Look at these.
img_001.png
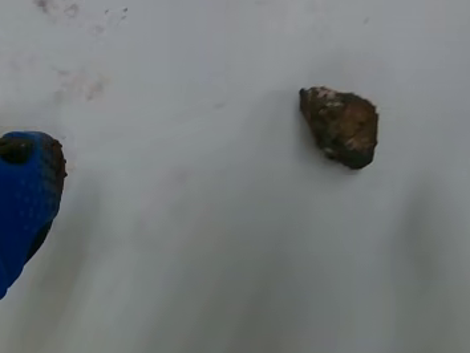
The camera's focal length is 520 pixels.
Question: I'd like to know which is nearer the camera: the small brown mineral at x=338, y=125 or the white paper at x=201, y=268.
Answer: the small brown mineral

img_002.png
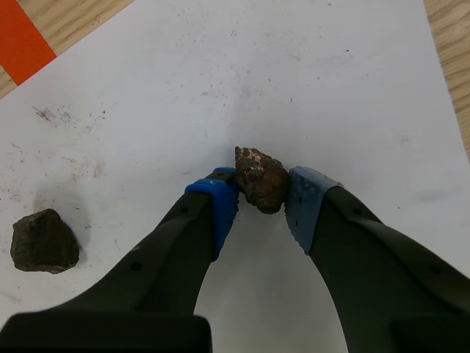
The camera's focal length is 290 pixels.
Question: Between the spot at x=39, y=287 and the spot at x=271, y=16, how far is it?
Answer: about 6.3in

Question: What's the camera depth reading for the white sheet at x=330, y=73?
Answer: about 4.0in

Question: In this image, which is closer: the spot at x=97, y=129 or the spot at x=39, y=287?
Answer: the spot at x=97, y=129

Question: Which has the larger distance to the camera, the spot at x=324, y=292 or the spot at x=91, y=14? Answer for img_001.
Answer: the spot at x=324, y=292

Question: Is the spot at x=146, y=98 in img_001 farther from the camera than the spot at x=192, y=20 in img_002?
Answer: yes

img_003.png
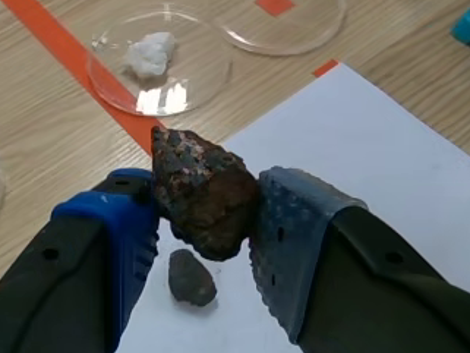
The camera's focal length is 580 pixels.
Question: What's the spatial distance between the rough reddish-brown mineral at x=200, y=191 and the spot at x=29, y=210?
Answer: about 7.7in

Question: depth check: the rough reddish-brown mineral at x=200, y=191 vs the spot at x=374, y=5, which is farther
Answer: the spot at x=374, y=5

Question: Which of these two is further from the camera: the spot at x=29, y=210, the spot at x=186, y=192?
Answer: the spot at x=29, y=210

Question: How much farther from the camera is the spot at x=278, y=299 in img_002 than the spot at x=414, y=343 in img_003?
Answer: 1.9in

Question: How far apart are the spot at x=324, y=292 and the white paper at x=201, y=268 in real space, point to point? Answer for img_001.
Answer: about 1.6in

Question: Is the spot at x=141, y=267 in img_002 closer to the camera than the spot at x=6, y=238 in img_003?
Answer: yes

